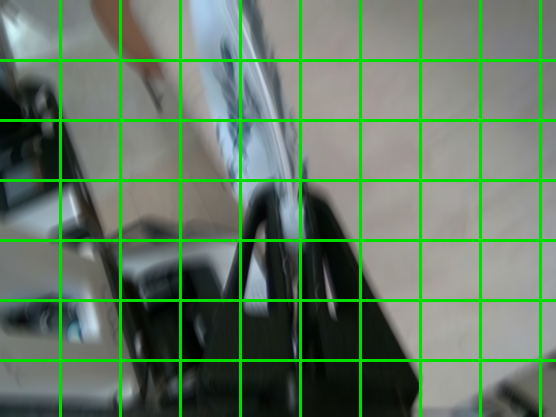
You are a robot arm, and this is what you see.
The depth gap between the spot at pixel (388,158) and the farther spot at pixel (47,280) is 8.6 cm.
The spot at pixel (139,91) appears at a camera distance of 137.5 cm.
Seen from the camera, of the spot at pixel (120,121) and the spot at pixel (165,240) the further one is the spot at pixel (120,121).
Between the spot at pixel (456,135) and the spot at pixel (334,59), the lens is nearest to the spot at pixel (456,135).
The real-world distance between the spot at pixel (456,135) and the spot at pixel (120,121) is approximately 131.5 cm.
